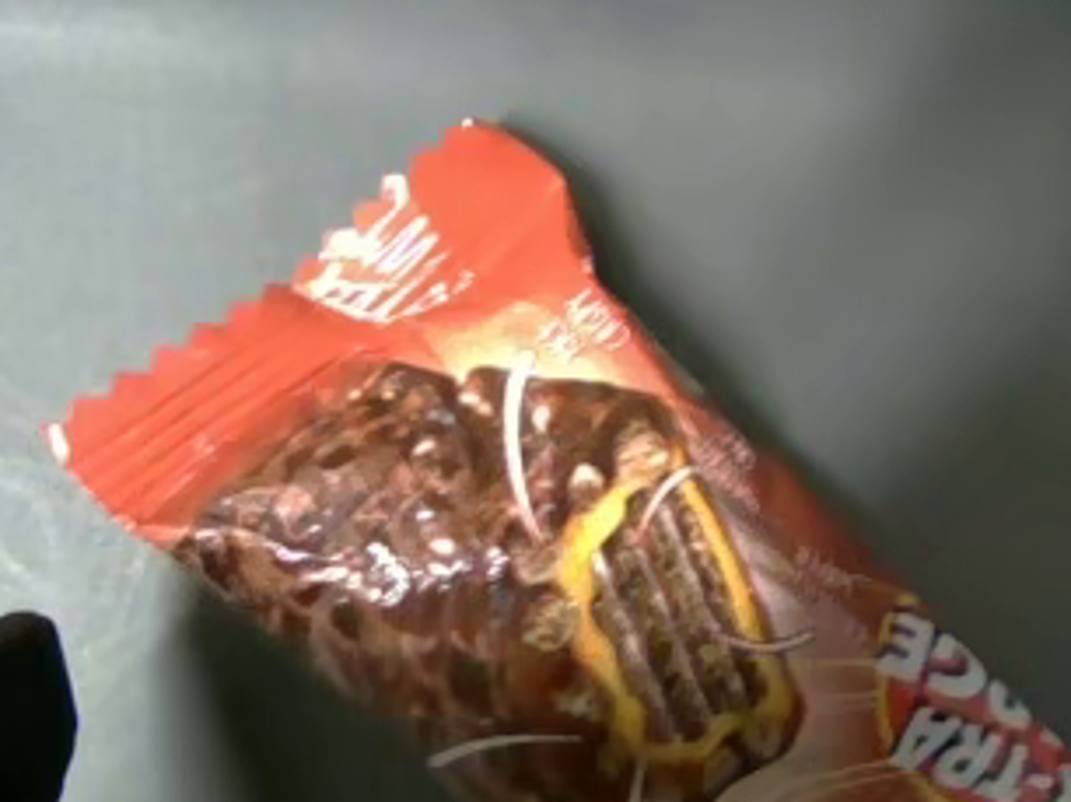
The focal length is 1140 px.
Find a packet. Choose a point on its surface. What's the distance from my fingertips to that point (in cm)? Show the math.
Where the fingertips would meet: at (590, 684), depth ~ 9.5 cm
Packet: at (418, 453), depth ~ 10.2 cm
Forward = object depth - fingertip depth = 10.2 - 9.5 = 0.7 cm
Right of the fingertips ~ -1.5 cm
Down from the fingertips ~ -1.8 cm
Distance = sqrt(forward**2 + right**2 + down**2) = sqrt(0.7**2 + (-1.5)**2 + (-1.8)**2) = 2.4 cm
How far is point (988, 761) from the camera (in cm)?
10.6
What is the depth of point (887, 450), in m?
0.123
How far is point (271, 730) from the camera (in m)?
0.111
